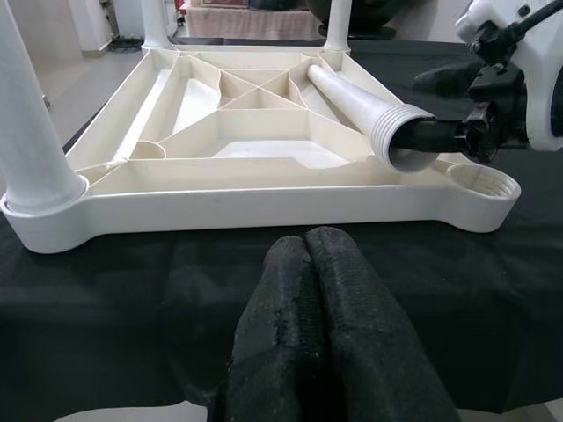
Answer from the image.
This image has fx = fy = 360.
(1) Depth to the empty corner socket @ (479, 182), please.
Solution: 30.5 centimetres
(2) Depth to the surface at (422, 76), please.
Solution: 28.7 centimetres
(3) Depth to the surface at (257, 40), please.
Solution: 84.5 centimetres
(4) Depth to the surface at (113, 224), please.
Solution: 25.5 centimetres
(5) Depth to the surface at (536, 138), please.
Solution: 21.8 centimetres
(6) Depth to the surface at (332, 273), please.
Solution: 7.1 centimetres
